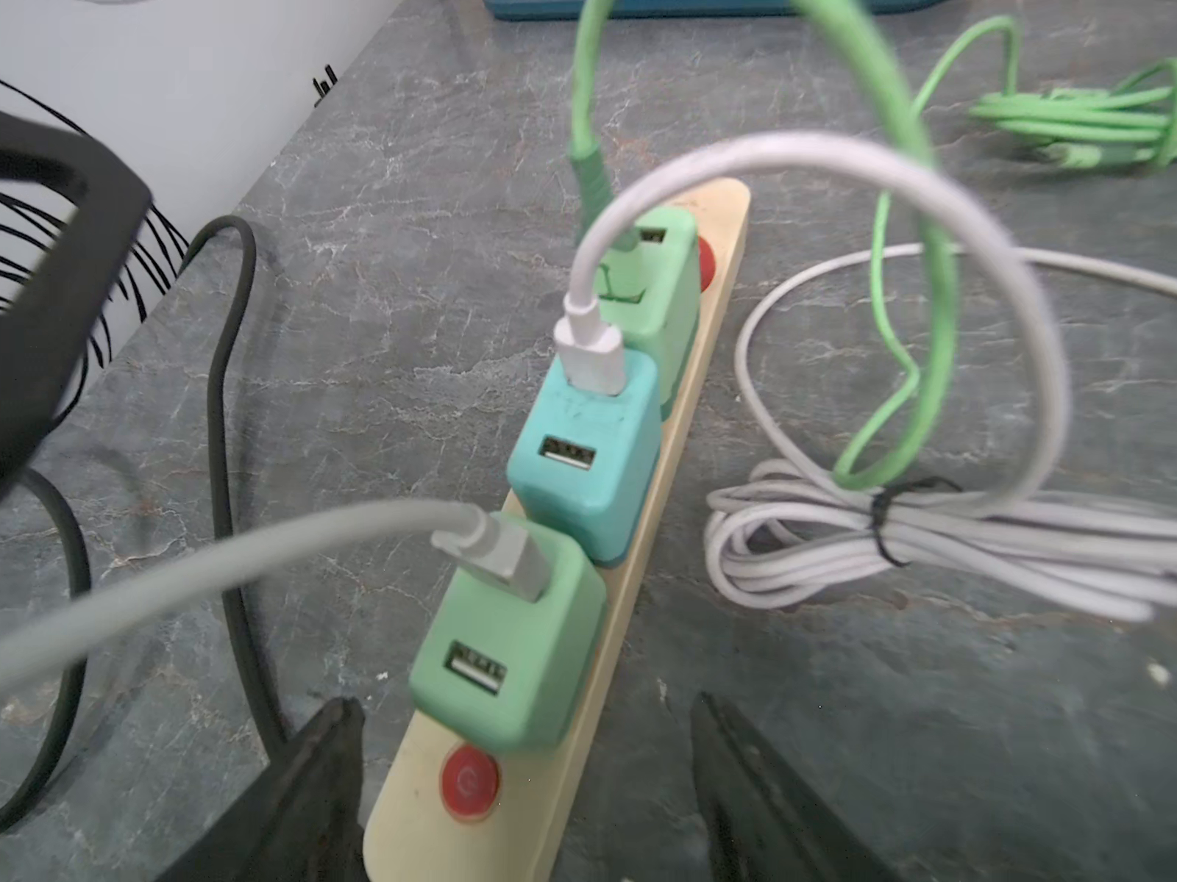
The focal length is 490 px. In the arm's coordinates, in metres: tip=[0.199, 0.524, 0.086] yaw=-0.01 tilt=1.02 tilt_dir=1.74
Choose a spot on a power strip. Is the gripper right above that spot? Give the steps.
Power strip: at (516, 847)
Spot straight below the gripper: (531, 721)
Error right in the picture ≈ -0.016 m
Error up in the picture ≈ -0.024 m
Picture right, in the arm's axes = (cos(yaw), sin(yaw)) = (cos(-0.01), sin(-0.01)) = (1.000, -0.010)
Picture up, in the arm's axes = (-sin(yaw), cos(yaw)) = (0.010, 1.000)
Move = error right × picture right + error up × picture up = -0.016 × (1.000, -0.010) + (-0.024) × (0.010, 1.000) = (-0.016, -0.024) m
New position = tip + move = (0.199, 0.524) + (-0.016, -0.024) = (0.183, 0.500) m
Length of the move = √((-0.016)² + (-0.024)²) = 0.029 m
Lined up (within 0.02 m)? 0.029 ≥ 0.02, so no
